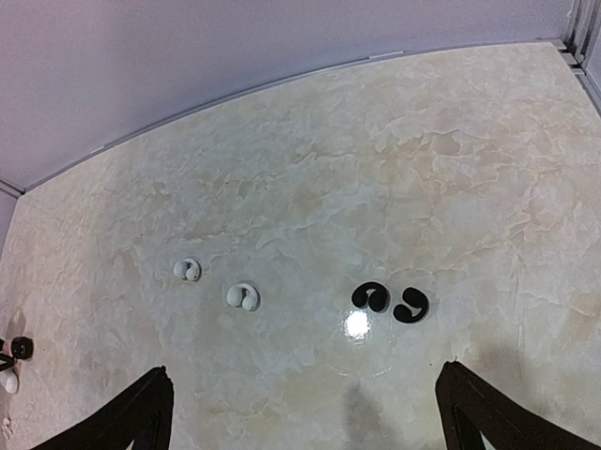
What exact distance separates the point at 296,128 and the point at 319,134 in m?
0.030

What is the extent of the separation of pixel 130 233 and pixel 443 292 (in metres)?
0.353

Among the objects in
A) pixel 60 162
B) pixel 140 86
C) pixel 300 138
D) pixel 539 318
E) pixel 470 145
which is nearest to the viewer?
pixel 539 318

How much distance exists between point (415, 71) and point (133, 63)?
1.139 ft

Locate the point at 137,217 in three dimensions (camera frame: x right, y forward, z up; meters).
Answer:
(-0.209, 0.371, 0.008)

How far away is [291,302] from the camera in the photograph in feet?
0.855

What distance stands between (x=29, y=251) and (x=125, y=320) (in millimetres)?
374

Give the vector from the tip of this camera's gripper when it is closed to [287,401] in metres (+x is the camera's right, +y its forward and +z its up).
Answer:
(-0.013, 0.135, -0.089)

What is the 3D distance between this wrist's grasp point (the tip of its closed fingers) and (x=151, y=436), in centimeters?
5.2

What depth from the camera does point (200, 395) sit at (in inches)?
9.99

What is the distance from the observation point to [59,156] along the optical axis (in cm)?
50.4

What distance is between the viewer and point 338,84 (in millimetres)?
336

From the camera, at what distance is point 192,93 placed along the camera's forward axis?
403mm

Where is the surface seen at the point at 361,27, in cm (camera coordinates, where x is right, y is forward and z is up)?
(6.7, 31.1, 22.1)

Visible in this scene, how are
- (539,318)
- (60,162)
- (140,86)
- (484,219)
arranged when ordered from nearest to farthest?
1. (539,318)
2. (484,219)
3. (140,86)
4. (60,162)

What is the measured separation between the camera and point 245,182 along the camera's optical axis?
0.326 meters

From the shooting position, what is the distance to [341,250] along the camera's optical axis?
0.863 feet

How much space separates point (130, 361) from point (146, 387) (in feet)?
0.915

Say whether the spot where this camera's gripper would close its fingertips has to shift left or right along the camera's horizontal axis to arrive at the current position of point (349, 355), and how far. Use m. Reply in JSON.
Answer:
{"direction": "right", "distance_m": 0.035}

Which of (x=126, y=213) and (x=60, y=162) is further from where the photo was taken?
(x=60, y=162)

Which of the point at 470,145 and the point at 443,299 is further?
the point at 470,145

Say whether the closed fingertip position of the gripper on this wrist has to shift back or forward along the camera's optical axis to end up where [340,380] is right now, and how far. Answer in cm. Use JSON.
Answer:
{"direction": "forward", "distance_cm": 13.0}

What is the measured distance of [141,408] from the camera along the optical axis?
72 millimetres

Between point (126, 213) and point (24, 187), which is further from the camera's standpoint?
point (24, 187)

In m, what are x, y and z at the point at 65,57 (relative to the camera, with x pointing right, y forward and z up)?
(-0.319, 0.309, 0.224)

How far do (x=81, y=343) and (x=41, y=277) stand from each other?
193 millimetres

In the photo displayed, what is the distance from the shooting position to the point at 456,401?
79 mm
